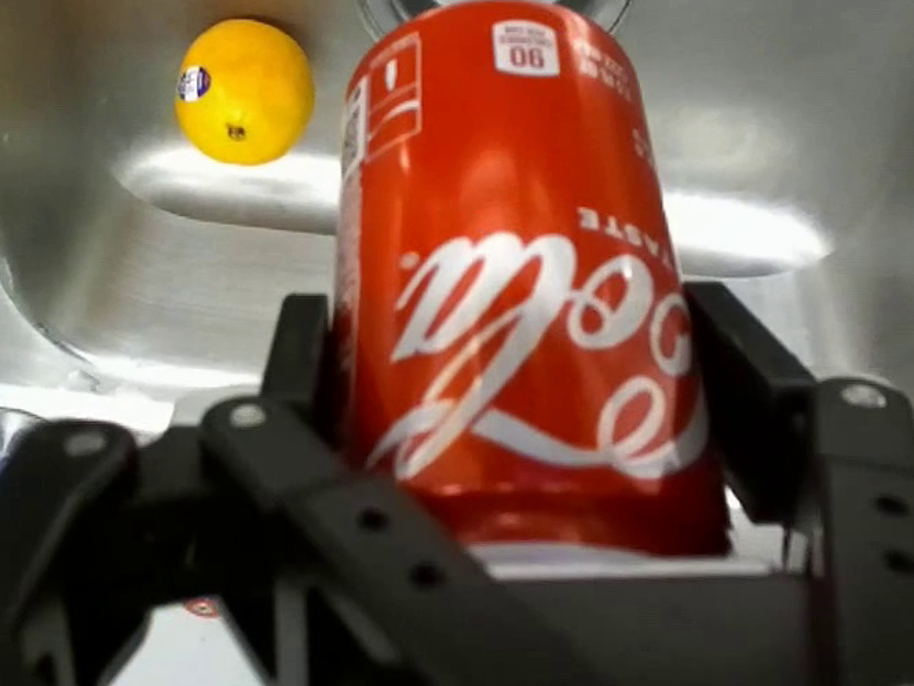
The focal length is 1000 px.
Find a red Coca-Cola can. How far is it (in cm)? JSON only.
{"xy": [511, 328], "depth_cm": 13.2}
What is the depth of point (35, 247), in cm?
41.7
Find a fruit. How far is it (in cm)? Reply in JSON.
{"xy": [242, 104], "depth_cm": 40.6}
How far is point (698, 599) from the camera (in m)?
0.091
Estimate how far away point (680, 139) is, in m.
0.442
